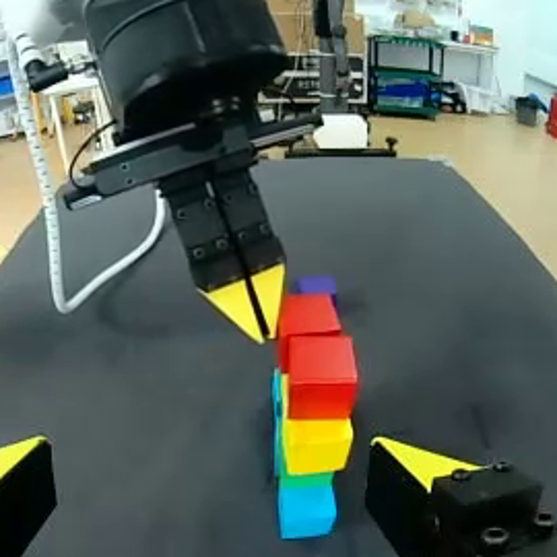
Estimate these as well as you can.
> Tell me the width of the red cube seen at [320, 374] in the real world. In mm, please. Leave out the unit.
32
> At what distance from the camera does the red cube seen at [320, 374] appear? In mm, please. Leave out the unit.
190
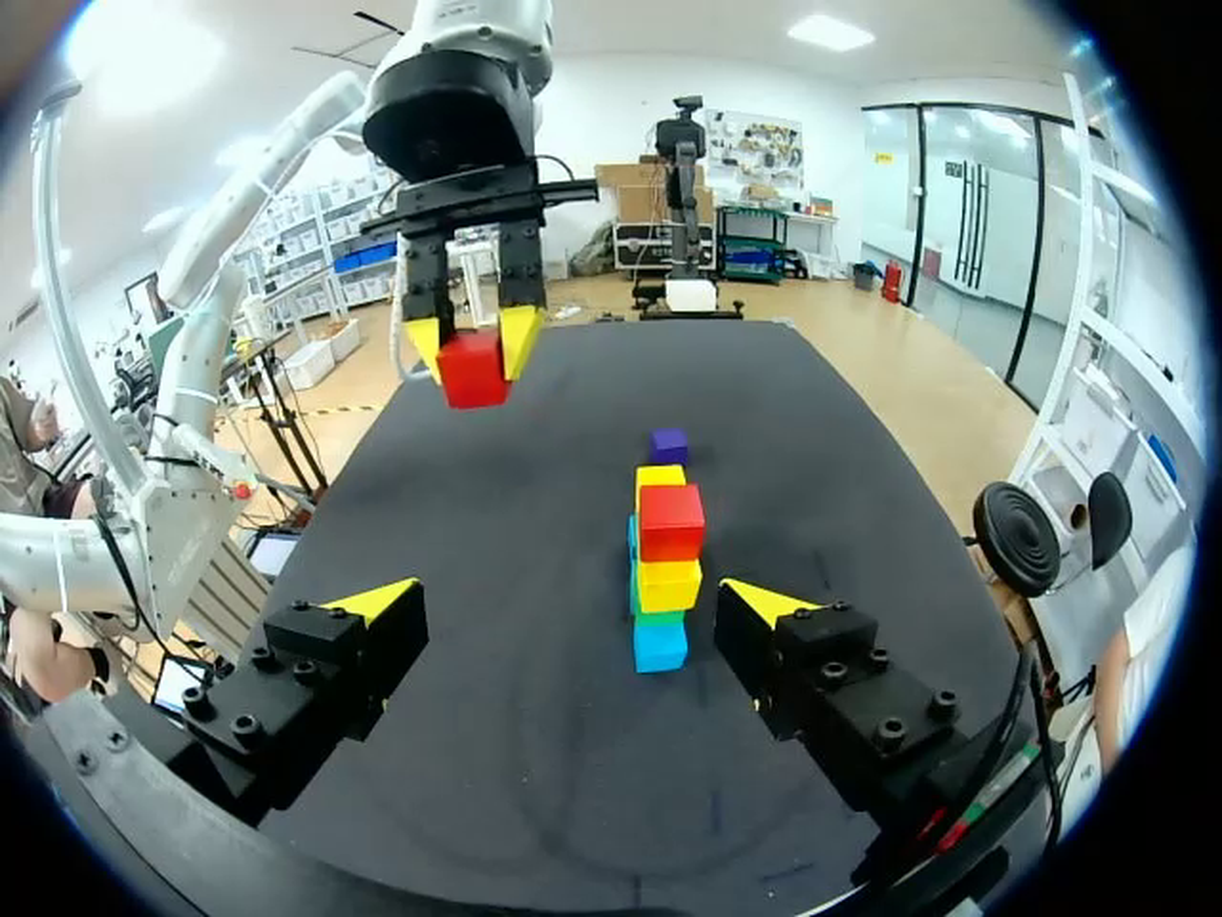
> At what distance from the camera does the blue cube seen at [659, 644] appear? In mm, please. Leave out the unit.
220
